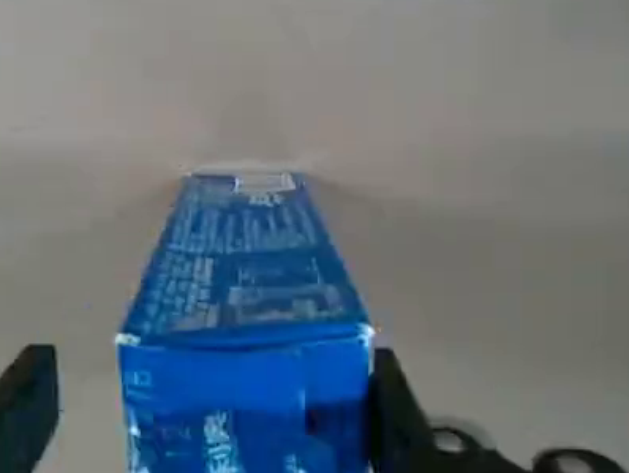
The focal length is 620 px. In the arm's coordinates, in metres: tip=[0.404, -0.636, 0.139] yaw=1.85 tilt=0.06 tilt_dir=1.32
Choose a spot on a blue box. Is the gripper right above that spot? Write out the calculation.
Blue box: pixel (244, 342)
Where the gripper would land: (212, 364)
Gap right in the picture: about 0.007 m
Gap up in the picture: about 0.022 m
Picture right, in the arm's axes = (cos(yaw), sin(yaw)) = (cos(1.85), sin(1.85)) = (-0.276, 0.961)
Picture up, in the arm's axes = (-sin(yaw), cos(yaw)) = (-0.961, -0.276)
Move = gap right * picture right + gap up * picture up = 0.007 * (-0.276, 0.961) + 0.022 * (-0.961, -0.276) = (-0.023, 0.001) m
Target = tip + move = (0.404, -0.636) + (-0.023, 0.001) = (0.381, -0.635) m
Distance to move = sqrt((-0.023)^2 + 0.001^2) = 0.023 m
Lined up (within 0.02 m)? 0.023 >= 0.02, so no
